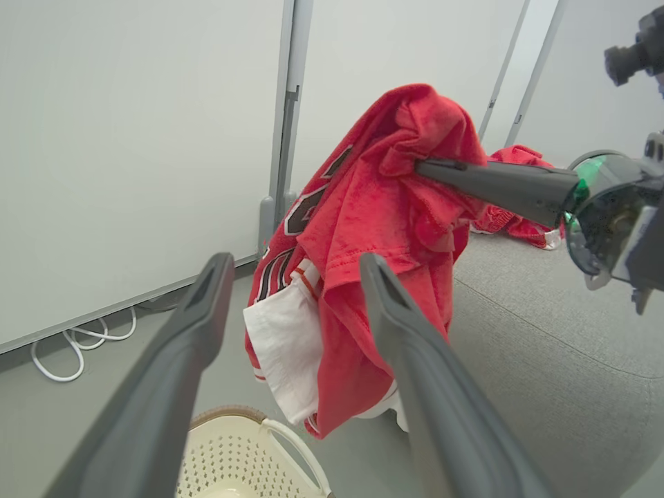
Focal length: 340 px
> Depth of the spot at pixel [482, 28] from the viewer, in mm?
1139
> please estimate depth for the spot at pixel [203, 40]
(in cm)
55.5
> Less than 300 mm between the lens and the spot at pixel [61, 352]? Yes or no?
No
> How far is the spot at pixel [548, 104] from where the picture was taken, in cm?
131.6
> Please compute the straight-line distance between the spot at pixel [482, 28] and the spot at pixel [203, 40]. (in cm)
101.3
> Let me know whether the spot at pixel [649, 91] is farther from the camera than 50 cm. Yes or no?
Yes
